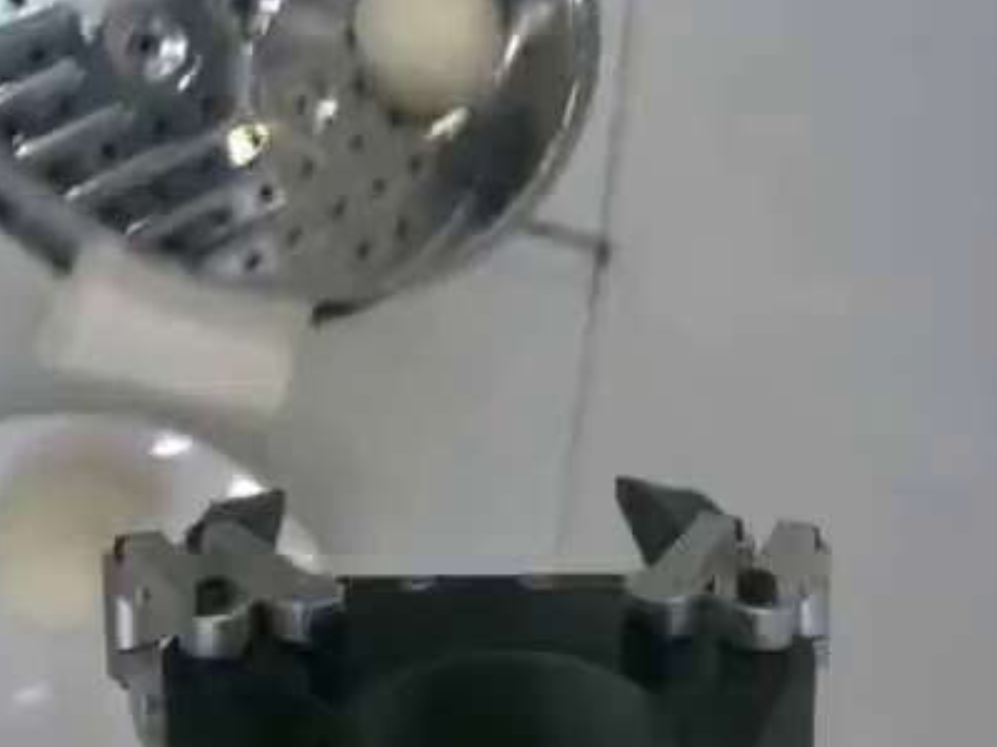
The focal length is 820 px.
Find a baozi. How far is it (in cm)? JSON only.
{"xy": [426, 31], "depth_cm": 37.1}
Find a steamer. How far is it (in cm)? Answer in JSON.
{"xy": [213, 63], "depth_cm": 36.0}
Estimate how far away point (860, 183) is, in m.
0.784
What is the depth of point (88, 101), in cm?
33.1
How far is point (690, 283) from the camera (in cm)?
67.3
